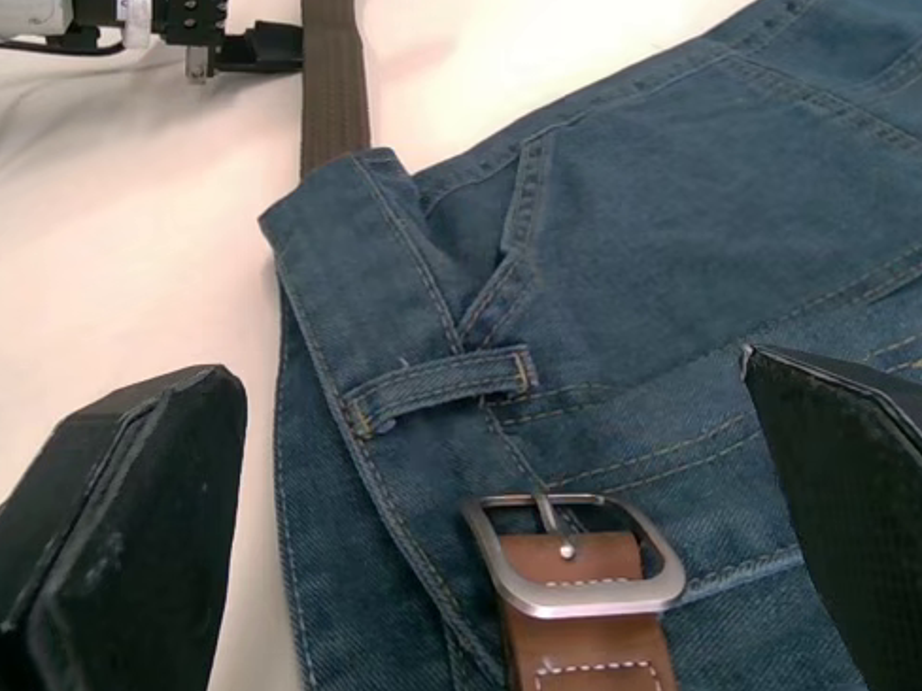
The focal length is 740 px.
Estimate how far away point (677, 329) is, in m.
0.225
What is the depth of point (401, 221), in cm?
25.0
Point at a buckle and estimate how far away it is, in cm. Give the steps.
Pixel: (647, 595)
Edge pixels: (485, 559), (673, 550)
Apparent span = √((673 − 485)² + (559 − 550)²) = 188 px
Physical span ≈ 3.9 cm
Distance = focal length × physical span / apparent span = 740 × 3.9 / 188 = 15.4 cm
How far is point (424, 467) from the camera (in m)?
0.191
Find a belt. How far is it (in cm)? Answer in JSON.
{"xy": [588, 659], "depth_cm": 14.0}
